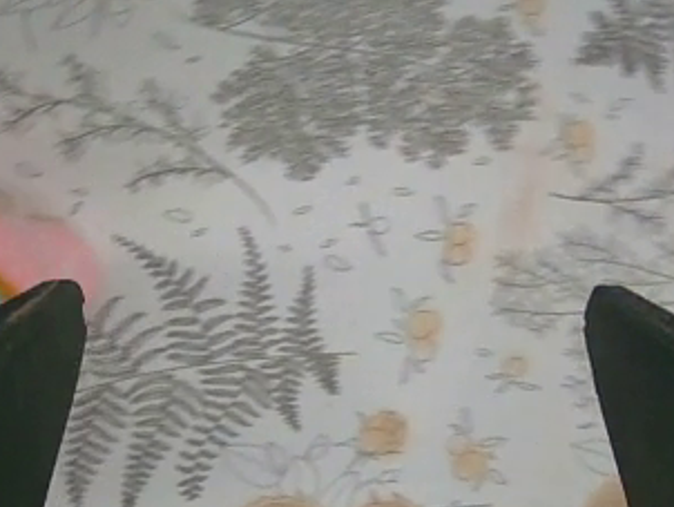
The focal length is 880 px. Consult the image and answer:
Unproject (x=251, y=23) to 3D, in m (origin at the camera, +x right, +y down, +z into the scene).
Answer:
(-0.030, -0.080, 0.299)

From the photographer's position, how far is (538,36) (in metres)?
0.325

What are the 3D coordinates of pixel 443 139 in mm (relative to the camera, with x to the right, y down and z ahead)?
(39, -42, 322)

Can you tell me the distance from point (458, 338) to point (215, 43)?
14.2cm

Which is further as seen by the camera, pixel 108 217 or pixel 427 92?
pixel 427 92

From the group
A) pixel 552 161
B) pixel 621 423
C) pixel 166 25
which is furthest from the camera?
pixel 552 161

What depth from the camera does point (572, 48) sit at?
329 mm

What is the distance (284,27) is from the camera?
302 millimetres

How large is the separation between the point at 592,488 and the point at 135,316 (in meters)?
0.198

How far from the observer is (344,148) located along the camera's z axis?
314mm

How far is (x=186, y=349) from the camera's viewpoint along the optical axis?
311mm

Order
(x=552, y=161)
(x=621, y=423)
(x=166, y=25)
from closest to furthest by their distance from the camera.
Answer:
1. (x=621, y=423)
2. (x=166, y=25)
3. (x=552, y=161)

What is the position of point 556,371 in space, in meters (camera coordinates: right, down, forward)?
(0.087, 0.046, 0.349)

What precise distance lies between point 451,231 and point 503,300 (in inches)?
1.38

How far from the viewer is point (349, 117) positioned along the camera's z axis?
312 millimetres

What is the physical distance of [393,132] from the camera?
0.317 metres

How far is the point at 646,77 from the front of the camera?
33.9cm

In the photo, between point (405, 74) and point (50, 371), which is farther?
point (405, 74)

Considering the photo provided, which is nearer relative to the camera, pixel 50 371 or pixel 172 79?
pixel 50 371

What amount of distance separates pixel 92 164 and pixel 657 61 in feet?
0.715

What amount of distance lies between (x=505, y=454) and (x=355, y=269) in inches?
3.87

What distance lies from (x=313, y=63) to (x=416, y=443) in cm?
14.8

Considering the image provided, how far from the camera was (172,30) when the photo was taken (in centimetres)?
29.3
